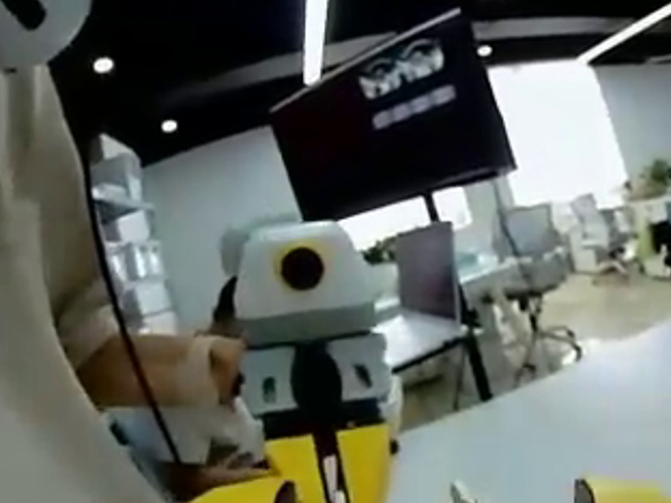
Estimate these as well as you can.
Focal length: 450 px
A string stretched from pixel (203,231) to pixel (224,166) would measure 0.694m.
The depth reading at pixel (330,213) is 1.157m.
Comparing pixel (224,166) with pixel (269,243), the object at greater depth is pixel (224,166).
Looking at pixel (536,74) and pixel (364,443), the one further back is pixel (536,74).
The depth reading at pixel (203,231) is 4.559m.
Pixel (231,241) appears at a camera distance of 0.270m.
